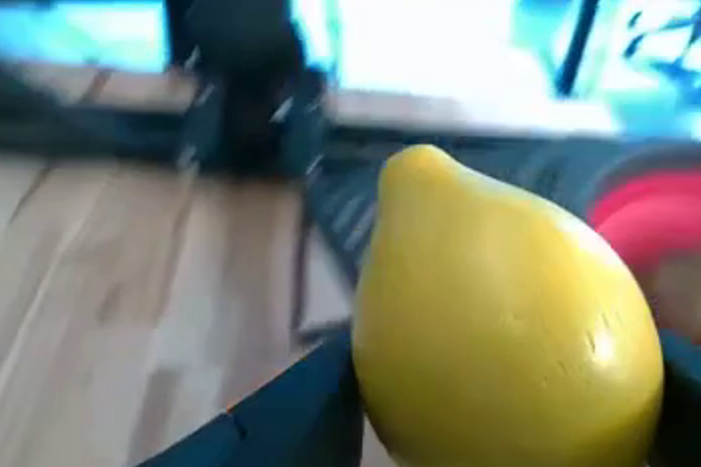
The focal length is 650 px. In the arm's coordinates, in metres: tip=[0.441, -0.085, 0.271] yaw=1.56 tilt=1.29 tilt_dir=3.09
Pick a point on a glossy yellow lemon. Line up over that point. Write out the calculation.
Glossy yellow lemon: pixel (507, 357)
Going straight down, the gripper lands at: (510, 349)
Gap right in the picture ≈ -0.006 m
Gap up in the picture ≈ -0.021 m
Picture right, in the arm's axes = (cos(yaw), sin(yaw)) = (cos(1.56), sin(1.56)) = (0.011, 1.000)
Picture up, in the arm's axes = (-sin(yaw), cos(yaw)) = (-1.000, 0.011)
Move = gap right × picture right + gap up × picture up = -0.006 × (0.011, 1.000) + (-0.021) × (-1.000, 0.011) = (0.021, -0.006) m
New position = tip + move = (0.441, -0.085) + (0.021, -0.006) = (0.462, -0.091) m
Distance to move = √(0.021² + (-0.006)²) = 0.022 m
Lined up to begin with (within 0.02 m)? 0.022 ≥ 0.02, so no
